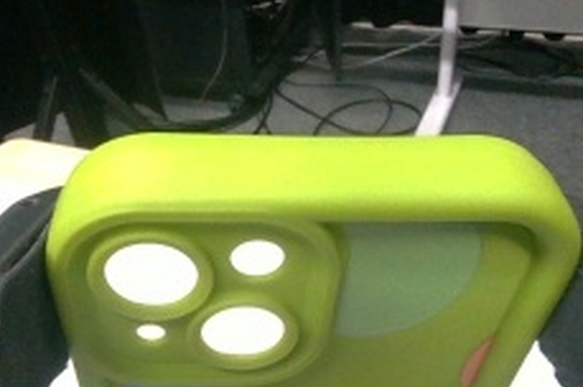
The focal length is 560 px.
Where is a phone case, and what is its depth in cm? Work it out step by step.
Location: (309, 283)
Edge pixels: (62, 314), (548, 314)
Span in pixels = 548 − 62 = 486 px
Actual span ≈ 7.1 cm
Distance from the camera = focal length × actual span ÷ span in pixels = 560 × 7.1 ÷ 486 = 8.2 cm
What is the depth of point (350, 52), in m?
2.11
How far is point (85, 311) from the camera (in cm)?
7.8
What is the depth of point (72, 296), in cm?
7.7
